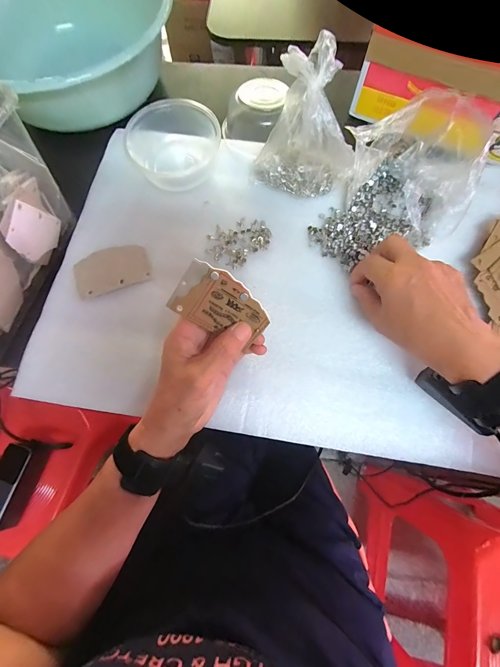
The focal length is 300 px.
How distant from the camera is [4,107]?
9.69 inches

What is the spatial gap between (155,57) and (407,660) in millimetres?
1133

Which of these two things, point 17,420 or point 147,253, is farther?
point 17,420

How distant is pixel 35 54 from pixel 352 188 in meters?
0.518

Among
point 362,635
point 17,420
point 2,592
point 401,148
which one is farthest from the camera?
point 17,420

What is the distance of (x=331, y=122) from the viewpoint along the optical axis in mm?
313

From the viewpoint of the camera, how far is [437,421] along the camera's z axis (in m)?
0.300

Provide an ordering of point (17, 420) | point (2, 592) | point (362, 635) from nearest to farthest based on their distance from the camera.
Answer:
point (2, 592) < point (362, 635) < point (17, 420)

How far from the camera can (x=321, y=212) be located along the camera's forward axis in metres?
0.373

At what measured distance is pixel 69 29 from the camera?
461mm

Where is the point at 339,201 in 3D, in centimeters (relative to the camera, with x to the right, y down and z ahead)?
(11.1, -16.4, 37.5)

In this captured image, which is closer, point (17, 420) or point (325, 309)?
point (325, 309)

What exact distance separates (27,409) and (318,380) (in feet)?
1.977

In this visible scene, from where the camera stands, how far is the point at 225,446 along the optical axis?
428 millimetres

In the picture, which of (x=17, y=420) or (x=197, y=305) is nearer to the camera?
(x=197, y=305)

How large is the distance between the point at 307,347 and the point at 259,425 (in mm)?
95

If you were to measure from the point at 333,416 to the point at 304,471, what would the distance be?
0.183 meters

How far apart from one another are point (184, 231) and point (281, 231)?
0.389 ft

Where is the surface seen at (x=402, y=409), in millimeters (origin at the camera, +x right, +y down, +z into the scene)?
(153, 77, 302)

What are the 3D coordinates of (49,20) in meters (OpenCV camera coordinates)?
(-0.296, -0.460, 0.442)

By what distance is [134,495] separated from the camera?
270 mm

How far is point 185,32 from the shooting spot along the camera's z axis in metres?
1.028

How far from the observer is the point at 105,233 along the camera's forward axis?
36.2 centimetres
